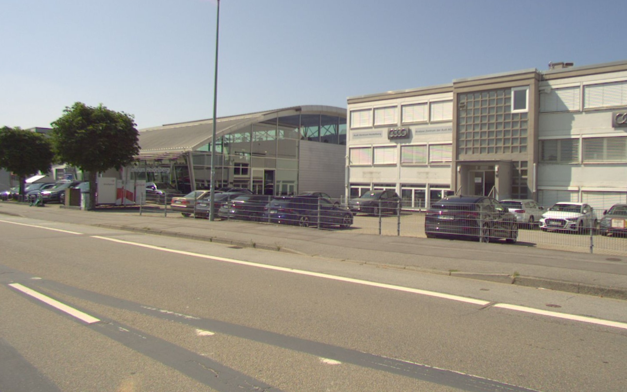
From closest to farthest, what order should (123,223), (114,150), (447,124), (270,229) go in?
(270,229) < (123,223) < (114,150) < (447,124)

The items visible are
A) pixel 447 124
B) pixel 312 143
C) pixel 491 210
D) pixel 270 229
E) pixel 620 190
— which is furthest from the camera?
pixel 312 143

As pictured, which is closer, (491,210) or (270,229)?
(491,210)

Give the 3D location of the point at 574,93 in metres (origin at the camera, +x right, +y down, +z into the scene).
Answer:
(15.50, -5.88, 25.20)

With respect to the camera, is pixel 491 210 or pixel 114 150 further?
pixel 114 150

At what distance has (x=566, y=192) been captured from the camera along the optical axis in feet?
83.8

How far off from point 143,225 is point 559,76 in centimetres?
2436

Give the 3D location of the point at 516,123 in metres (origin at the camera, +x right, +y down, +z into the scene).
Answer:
(12.59, -4.35, 26.51)

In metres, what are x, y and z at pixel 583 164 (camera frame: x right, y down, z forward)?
(15.77, -1.79, 24.89)

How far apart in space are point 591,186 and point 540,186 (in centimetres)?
278

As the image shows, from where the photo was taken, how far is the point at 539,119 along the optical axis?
26434 mm

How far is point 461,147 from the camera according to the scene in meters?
29.6

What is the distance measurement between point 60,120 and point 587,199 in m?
33.2

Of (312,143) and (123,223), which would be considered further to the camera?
(312,143)

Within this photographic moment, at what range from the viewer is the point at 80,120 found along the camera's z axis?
27.9 meters

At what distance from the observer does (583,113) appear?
81.5 feet

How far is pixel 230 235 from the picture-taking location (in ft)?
48.0

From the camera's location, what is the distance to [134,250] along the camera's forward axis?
11.7m

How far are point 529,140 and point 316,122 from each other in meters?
30.8

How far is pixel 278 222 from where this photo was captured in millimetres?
17498

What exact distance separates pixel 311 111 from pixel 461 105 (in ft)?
59.1

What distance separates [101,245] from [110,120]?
19.0 metres

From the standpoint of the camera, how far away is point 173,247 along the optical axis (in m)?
12.4
